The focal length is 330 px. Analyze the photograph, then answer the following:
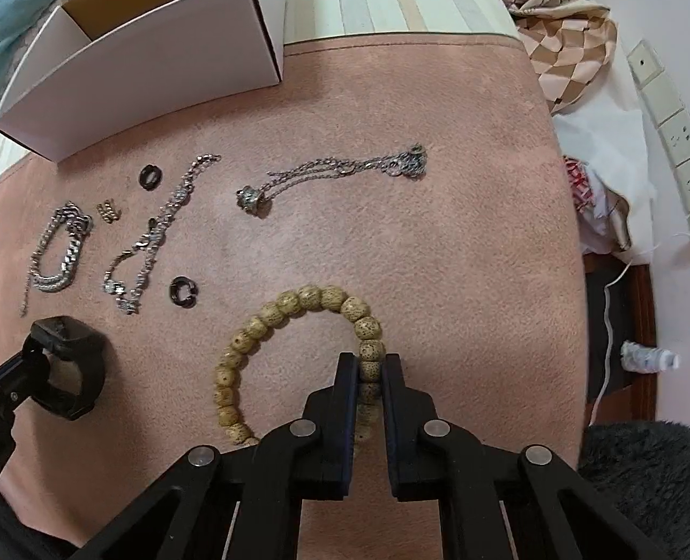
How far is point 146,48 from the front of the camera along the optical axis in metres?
0.101

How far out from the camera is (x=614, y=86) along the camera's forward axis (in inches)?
15.40

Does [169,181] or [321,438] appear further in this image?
[169,181]

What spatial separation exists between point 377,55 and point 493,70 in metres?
0.066

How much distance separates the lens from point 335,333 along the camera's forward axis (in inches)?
5.18

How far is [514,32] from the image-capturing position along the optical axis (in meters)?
0.150

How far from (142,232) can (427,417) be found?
0.152m

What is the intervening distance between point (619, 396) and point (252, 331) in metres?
0.731

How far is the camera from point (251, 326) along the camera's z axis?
131 mm

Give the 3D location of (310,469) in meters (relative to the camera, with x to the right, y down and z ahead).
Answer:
(-0.008, 0.043, 0.066)

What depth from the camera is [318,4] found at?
16.0 centimetres

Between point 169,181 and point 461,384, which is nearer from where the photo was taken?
point 461,384

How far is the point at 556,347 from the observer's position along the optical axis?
124mm

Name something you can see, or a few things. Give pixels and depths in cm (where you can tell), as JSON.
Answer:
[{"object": "pink cloth", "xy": [425, 264], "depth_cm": 13.3}, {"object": "white bag", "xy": [601, 146], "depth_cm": 38.8}, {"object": "thin chain", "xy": [334, 170]}, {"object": "wooden bead bracelet", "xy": [285, 307]}, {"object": "grey fluffy seat", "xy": [655, 483]}]

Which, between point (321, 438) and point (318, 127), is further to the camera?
point (318, 127)

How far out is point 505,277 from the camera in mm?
130

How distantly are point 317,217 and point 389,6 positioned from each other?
0.154m

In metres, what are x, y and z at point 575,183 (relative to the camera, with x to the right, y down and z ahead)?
(0.352, -0.150, 0.403)
